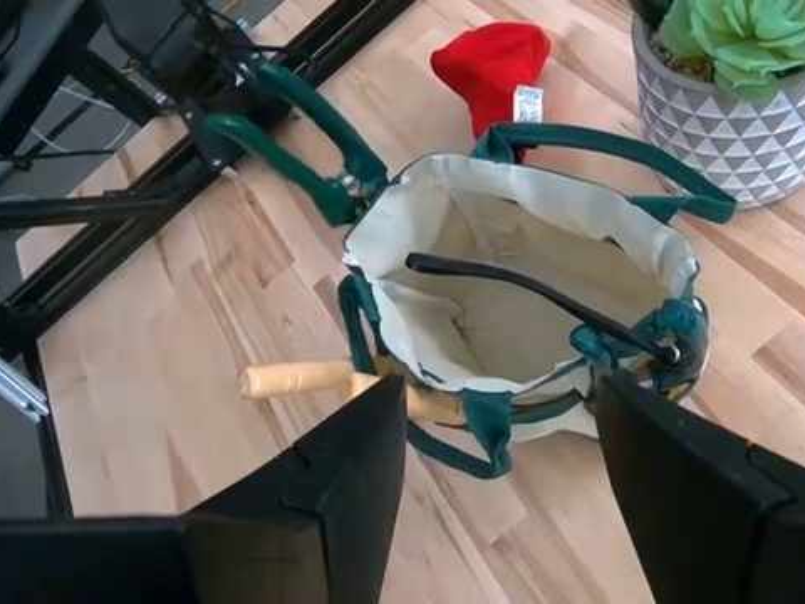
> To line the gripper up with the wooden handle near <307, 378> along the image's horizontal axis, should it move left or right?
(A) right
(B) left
B
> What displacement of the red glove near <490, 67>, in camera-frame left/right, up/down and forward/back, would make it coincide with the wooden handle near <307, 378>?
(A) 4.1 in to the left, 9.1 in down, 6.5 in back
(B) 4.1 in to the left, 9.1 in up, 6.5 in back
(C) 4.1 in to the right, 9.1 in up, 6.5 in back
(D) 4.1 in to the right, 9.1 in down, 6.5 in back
A
